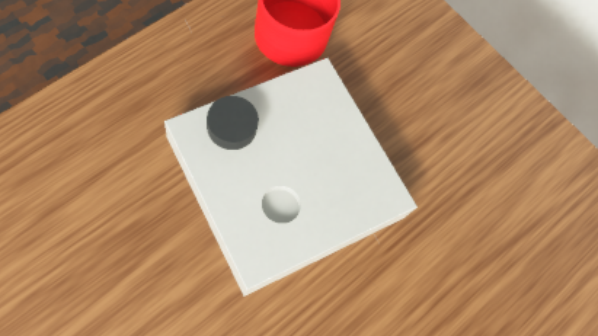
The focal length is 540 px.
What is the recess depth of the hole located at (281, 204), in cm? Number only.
0.7
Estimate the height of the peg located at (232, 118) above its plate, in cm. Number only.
1.2
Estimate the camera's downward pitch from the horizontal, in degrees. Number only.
66
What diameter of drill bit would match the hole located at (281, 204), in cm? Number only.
2.5
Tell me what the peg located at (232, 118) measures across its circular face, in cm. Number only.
3.3
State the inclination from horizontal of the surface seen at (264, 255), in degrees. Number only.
0
